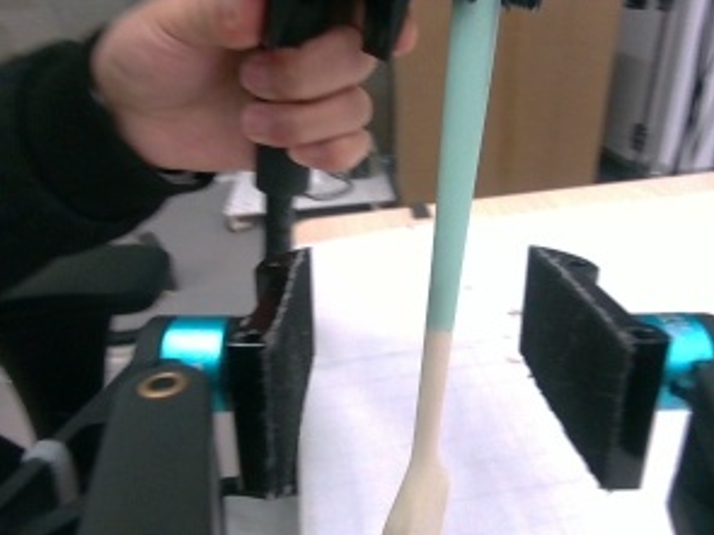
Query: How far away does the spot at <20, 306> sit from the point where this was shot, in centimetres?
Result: 38.6cm
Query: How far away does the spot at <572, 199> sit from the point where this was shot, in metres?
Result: 0.592m
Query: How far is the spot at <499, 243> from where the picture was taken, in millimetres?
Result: 510mm
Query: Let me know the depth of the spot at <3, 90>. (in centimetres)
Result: 24.3cm
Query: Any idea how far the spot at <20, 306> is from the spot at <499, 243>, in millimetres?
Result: 407mm
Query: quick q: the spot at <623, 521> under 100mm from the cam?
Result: nope
